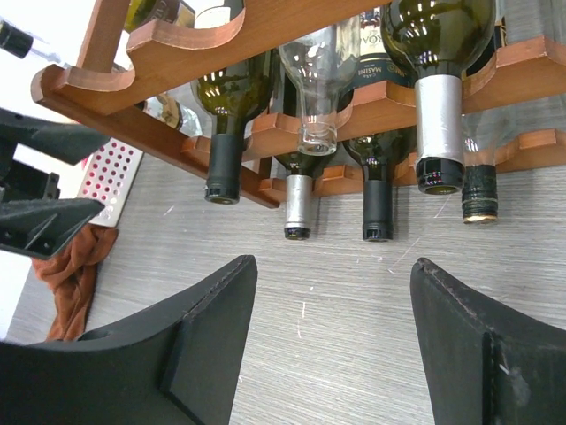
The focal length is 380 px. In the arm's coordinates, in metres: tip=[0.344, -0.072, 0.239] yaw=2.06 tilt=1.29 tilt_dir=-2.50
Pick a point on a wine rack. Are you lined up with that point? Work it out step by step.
Wine rack: at (537, 68)
Going straight down, the gripper lands at: (458, 321)
Gap right in the image ≈ 0.091 m
Gap up in the image ≈ 0.120 m
Image right, in the arm's axes = (cos(yaw), sin(yaw)) = (cos(2.06), sin(2.06)) = (-0.470, 0.883)
Image up, in the arm's axes = (-sin(yaw), cos(yaw)) = (-0.883, -0.470)
Move = gap right × image right + gap up × image up = 0.091 × (-0.470, 0.883) + 0.120 × (-0.883, -0.470) = (-0.149, 0.024) m
Goal = tip + move = (0.344, -0.072) + (-0.149, 0.024) = (0.195, -0.048) m
Length of the move = √((-0.149)² + 0.024²) = 0.151 m
Lined up (within 0.02 m)? 0.151 ≥ 0.02, so no
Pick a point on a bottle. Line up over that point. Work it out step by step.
Bottle: at (435, 30)
Going straight down, the gripper lands at: (458, 321)
Gap right in the image ≈ 0.043 m, after correcting for the viewing angle (in raw pixels, the point is left of the landing spot)
Gap up in the image ≈ 0.148 m
Image right, in the arm's axes = (cos(yaw), sin(yaw)) = (cos(2.06), sin(2.06)) = (-0.470, 0.883)
Image up, in the arm's axes = (-sin(yaw), cos(yaw)) = (-0.883, -0.470)
Move = gap right × image right + gap up × image up = 0.043 × (-0.470, 0.883) + 0.148 × (-0.883, -0.470) = (-0.151, -0.032) m
Goal = tip + move = (0.344, -0.072) + (-0.151, -0.032) = (0.193, -0.104) m
Length of the move = √((-0.151)² + (-0.032)²) = 0.154 m
Lined up already (within 0.02 m)? 0.154 ≥ 0.02, so no
